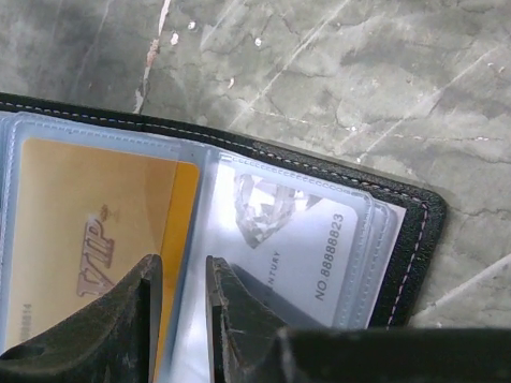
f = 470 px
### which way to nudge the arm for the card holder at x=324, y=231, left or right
Going by the photo, right.

